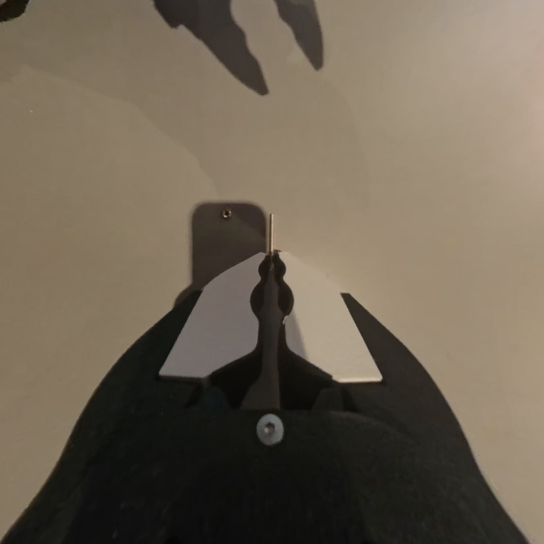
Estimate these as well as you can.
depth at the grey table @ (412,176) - 0.152 m
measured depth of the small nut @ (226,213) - 0.149 m
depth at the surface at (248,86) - 0.154 m
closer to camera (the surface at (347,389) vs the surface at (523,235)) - the surface at (347,389)
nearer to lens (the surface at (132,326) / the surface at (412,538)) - the surface at (412,538)
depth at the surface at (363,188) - 0.151 m
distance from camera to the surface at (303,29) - 0.157 m
